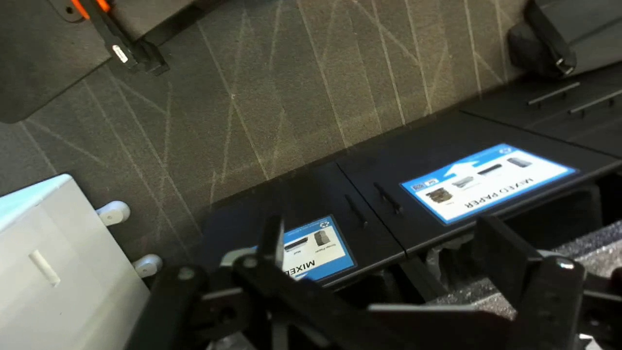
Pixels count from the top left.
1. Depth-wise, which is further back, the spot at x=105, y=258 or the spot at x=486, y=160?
The spot at x=105, y=258.
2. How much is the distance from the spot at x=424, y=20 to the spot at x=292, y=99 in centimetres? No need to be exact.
50 centimeters.
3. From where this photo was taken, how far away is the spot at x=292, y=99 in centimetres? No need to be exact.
118 centimeters.
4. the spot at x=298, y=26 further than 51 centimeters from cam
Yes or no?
Yes.
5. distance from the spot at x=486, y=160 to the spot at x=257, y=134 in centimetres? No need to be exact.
70 centimeters.
